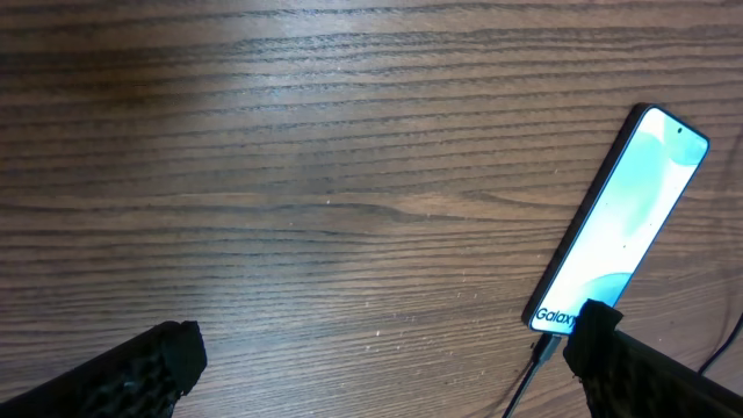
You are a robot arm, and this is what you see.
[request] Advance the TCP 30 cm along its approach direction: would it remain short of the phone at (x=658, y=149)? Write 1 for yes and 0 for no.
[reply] 0
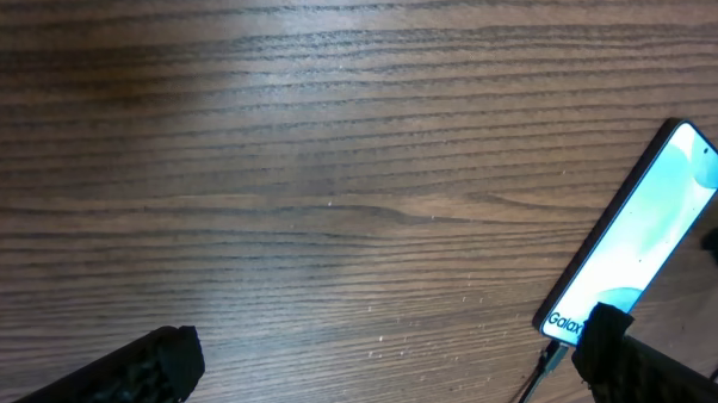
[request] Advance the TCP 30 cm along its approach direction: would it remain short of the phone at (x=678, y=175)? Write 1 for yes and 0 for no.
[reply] 0
